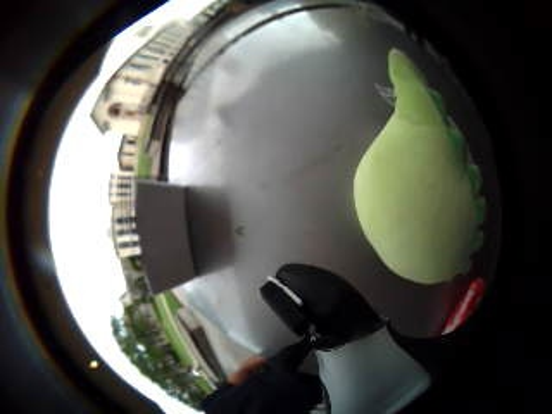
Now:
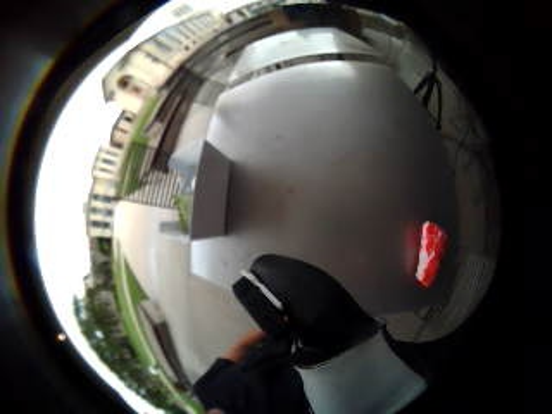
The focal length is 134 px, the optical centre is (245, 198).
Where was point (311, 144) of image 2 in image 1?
[268, 146]
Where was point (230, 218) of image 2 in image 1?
[200, 258]
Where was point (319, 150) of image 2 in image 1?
[283, 157]
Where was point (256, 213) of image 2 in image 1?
[218, 257]
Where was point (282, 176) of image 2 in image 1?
[235, 210]
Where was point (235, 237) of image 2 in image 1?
[208, 279]
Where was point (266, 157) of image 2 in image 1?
[217, 181]
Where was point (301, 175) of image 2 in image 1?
[257, 207]
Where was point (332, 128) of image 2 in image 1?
[300, 105]
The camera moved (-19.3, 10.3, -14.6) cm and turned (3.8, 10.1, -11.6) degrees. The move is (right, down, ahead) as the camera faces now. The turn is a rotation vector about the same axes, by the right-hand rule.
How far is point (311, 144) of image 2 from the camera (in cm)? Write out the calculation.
In image 1: (268, 146)
Lens distortion: too large to triangulate
Depth: about 37.9 cm
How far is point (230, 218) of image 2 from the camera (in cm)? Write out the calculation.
In image 1: (200, 258)
Lens distortion: too large to triangulate
Depth: about 49.3 cm
